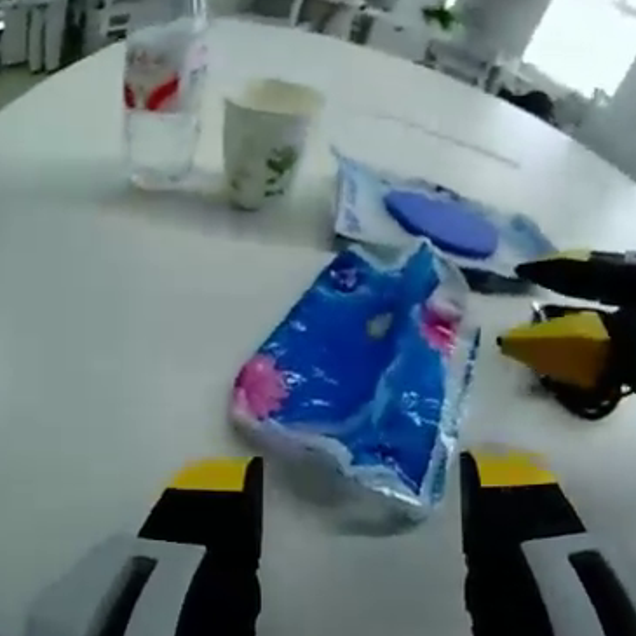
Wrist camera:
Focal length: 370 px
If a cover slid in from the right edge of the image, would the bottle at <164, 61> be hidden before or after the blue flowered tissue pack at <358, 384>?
after

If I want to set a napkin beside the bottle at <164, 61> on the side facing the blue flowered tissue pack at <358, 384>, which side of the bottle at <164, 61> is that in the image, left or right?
right

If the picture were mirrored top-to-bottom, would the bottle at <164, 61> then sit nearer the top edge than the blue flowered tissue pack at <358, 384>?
no

